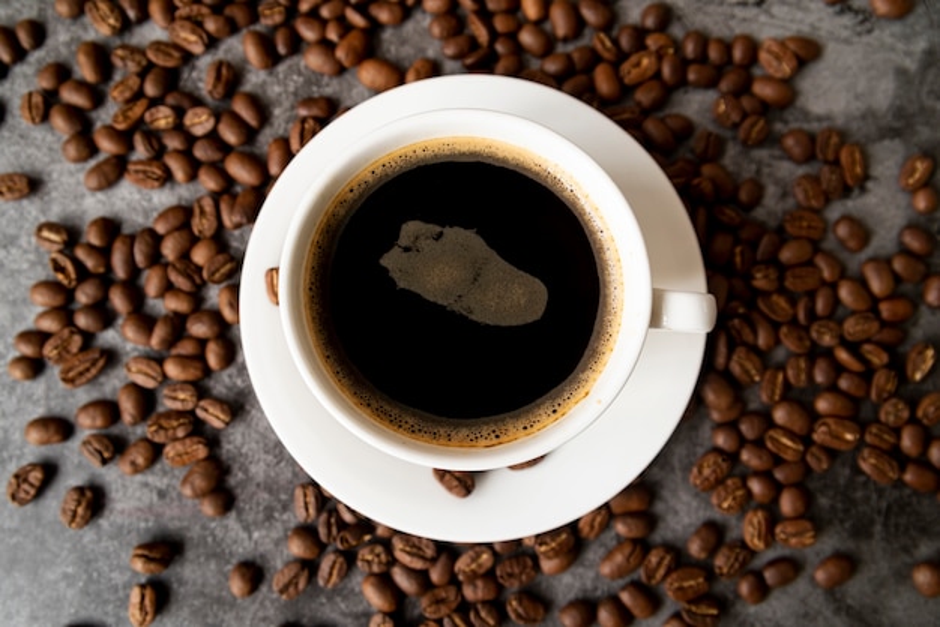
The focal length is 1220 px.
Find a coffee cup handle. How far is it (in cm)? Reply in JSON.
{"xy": [683, 311], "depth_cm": 30.5}
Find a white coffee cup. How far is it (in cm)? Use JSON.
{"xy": [616, 261], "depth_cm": 32.5}
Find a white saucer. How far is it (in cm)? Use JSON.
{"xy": [560, 467], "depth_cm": 34.7}
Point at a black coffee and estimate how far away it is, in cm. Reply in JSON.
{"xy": [458, 293], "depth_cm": 32.7}
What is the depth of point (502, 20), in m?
0.396
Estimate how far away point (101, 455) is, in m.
0.392
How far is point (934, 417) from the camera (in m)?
0.389
